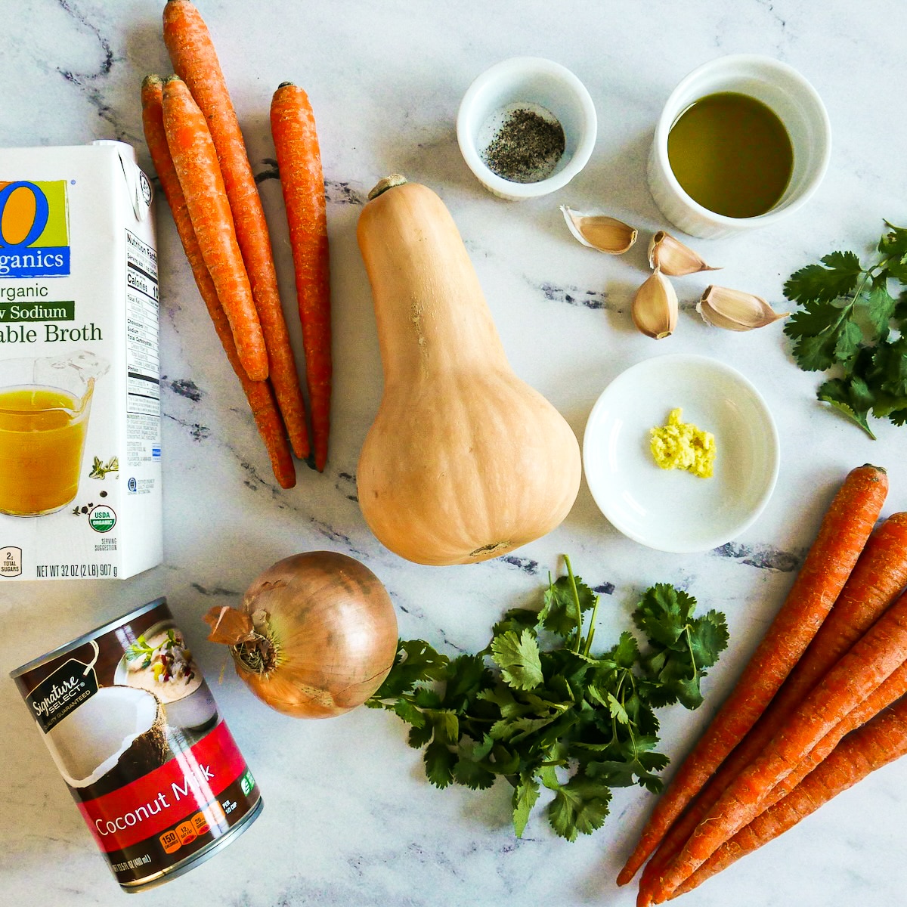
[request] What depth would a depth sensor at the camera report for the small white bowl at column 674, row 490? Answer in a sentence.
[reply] In this image, the depth of the small white bowl at column 674, row 490 is roughly 46.8 centimetres.
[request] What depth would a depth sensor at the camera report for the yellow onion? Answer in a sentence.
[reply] In this image, the depth of the yellow onion is roughly 40.3 centimetres.
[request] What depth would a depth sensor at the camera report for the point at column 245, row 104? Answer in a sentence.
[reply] In this image, the depth of the point at column 245, row 104 is roughly 45.8 centimetres.
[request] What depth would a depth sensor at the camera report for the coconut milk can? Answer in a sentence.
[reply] In this image, the depth of the coconut milk can is roughly 38.8 centimetres.
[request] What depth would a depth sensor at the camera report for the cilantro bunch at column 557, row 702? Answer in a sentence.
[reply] In this image, the depth of the cilantro bunch at column 557, row 702 is roughly 45.3 centimetres.
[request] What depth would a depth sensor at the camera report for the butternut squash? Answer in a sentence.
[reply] In this image, the depth of the butternut squash is roughly 40.3 centimetres.
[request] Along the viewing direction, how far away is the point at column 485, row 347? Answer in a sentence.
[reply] The point at column 485, row 347 lies at roughly 42.1 centimetres from the camera.
